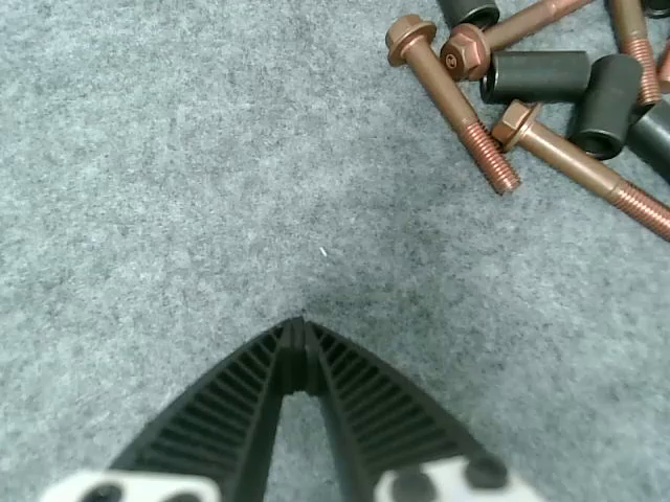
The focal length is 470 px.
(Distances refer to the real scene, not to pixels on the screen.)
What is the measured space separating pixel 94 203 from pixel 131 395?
0.226 ft

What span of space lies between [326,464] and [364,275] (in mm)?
61

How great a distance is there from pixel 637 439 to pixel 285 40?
0.618ft

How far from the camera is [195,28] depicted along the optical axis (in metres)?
0.191

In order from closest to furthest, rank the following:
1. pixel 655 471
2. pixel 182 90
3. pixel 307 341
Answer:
pixel 307 341
pixel 655 471
pixel 182 90

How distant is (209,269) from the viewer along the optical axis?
0.534ft

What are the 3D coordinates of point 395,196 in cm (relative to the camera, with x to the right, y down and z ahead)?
(2.2, -2.0, 17.1)

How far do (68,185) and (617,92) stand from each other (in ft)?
0.647

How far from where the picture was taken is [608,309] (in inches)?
6.29

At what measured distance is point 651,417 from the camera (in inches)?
5.91

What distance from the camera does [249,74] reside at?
18.5 cm

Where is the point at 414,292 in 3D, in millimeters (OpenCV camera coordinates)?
(27, 14, 161)

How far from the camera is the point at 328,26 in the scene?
19.2 cm

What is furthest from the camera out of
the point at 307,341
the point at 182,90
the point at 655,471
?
the point at 182,90

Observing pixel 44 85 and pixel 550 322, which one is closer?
pixel 550 322

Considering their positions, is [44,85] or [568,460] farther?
[44,85]

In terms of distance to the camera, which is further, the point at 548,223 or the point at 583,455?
the point at 548,223

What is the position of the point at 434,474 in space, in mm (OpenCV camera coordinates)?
(16, 35, 74)

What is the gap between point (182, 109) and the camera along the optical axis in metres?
0.180

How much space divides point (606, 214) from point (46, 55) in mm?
221

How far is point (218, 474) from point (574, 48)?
19.9 centimetres

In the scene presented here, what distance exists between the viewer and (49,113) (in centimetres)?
17.9

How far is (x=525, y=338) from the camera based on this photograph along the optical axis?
157 millimetres
